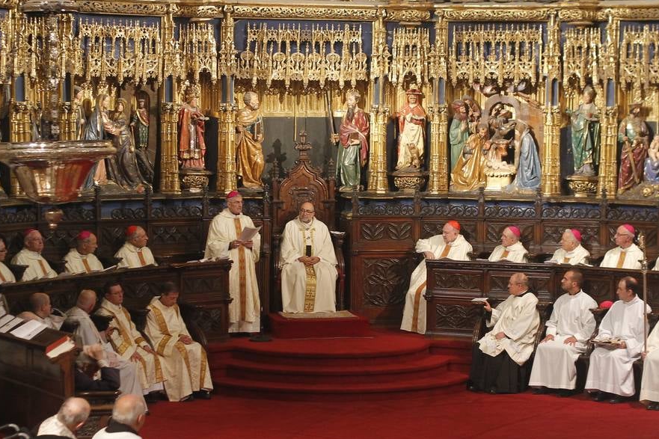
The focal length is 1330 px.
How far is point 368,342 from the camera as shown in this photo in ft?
51.7

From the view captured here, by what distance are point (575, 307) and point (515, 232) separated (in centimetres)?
187

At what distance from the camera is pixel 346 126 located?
17765mm

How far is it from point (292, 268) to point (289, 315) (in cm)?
63

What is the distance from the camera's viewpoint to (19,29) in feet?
51.3

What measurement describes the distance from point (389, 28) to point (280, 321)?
4387 millimetres

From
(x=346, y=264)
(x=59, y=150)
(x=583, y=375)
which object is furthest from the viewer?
(x=346, y=264)

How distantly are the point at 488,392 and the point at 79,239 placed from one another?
5031 millimetres

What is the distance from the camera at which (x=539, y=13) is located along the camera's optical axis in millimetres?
17585

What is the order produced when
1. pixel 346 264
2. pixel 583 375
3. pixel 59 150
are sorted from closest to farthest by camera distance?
pixel 59 150 < pixel 583 375 < pixel 346 264

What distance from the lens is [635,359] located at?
567 inches

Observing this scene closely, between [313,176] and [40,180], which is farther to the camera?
[313,176]

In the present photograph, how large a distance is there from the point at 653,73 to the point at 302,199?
15.7ft

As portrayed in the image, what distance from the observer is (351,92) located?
1780cm

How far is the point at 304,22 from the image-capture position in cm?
1773

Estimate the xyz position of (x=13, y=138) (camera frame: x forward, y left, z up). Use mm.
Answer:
(15754, 3712, 947)

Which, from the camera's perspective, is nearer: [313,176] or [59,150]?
[59,150]

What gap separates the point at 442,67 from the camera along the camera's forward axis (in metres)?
17.7

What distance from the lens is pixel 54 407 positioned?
11.0m

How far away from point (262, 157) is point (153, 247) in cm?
200

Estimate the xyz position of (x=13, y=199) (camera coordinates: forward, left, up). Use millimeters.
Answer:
(15510, 3657, 233)

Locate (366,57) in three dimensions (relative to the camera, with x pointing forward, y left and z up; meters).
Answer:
(17.78, -0.49, 2.16)
